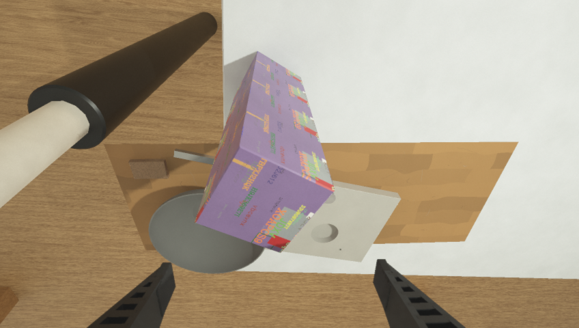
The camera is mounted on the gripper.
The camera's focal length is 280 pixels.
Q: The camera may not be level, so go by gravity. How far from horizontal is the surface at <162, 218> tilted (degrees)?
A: 50
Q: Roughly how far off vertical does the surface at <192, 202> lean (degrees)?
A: 59
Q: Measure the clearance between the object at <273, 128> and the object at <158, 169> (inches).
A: 6
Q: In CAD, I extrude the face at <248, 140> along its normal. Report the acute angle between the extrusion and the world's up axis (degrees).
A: 90
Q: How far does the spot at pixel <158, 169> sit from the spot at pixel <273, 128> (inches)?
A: 12
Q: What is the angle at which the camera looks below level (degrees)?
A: 56
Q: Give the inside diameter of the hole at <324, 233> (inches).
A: 2
